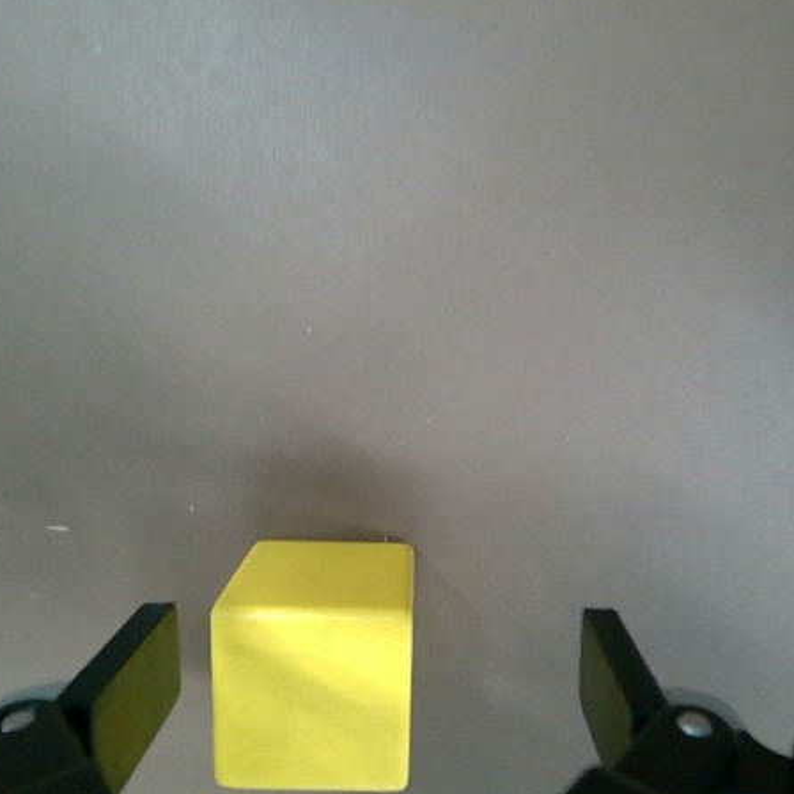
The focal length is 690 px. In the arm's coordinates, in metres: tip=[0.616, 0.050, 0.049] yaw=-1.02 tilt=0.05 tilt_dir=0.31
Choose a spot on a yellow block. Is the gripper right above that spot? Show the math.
Yellow block: pixel (312, 665)
Where the gripper would land: (386, 626)
Offset right in the image ≈ -0.019 m
Offset up in the image ≈ -0.010 m
Image right, in the arm's axes = (cos(yaw), sin(yaw)) = (cos(-1.02), sin(-1.02)) = (0.523, -0.852)
Image up, in the arm's axes = (-sin(yaw), cos(yaw)) = (0.852, 0.523)
Move = offset right · image right + offset up · image up = -0.019 · (0.523, -0.852) + (-0.010) · (0.852, 0.523) = (-0.018, 0.011) m
Goal = tip + move = (0.616, 0.050) + (-0.018, 0.011) = (0.598, 0.061) m
Distance to move = √((-0.018)² + 0.011²) = 0.021 m
Lined up (within 0.02 m)? 0.021 ≥ 0.02, so no
